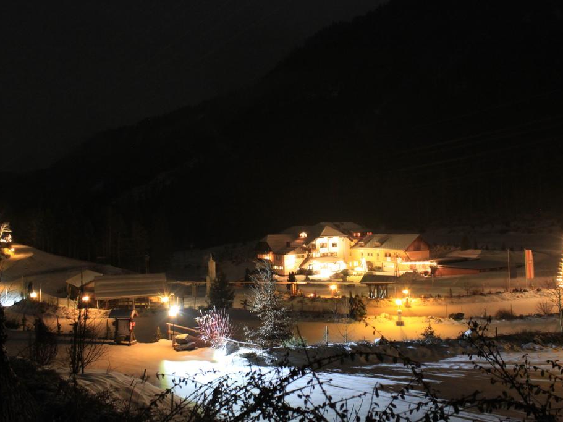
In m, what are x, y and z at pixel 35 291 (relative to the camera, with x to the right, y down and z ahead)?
(-16.36, 5.39, 30.13)

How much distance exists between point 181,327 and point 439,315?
40.5 feet

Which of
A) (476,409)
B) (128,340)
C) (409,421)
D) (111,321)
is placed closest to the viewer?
(409,421)

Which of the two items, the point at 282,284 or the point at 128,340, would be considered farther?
the point at 282,284

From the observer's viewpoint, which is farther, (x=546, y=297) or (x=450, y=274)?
(x=450, y=274)

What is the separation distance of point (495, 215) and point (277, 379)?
7522 cm

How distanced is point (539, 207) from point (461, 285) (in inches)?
1873

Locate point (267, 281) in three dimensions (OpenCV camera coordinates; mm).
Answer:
(-596, 2973, 19034)

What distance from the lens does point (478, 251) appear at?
42.6 meters

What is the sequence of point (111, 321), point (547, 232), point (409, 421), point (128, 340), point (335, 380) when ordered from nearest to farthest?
point (409, 421), point (335, 380), point (128, 340), point (111, 321), point (547, 232)

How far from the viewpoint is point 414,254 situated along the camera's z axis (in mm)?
41502

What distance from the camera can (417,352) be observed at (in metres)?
13.6

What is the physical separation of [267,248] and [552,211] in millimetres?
44674

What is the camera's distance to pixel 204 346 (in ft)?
51.9

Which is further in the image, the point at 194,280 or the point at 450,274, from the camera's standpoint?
the point at 194,280

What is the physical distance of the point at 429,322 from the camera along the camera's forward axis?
64.0ft

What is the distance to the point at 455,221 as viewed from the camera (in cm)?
7124

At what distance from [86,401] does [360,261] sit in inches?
1595

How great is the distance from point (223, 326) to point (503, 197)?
75.1 meters

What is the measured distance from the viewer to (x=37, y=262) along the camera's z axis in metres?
40.2

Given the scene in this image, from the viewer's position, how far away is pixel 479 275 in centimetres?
3396

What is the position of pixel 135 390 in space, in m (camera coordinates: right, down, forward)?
(-2.70, 3.32, 8.34)

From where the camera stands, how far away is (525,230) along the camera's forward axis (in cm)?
5538
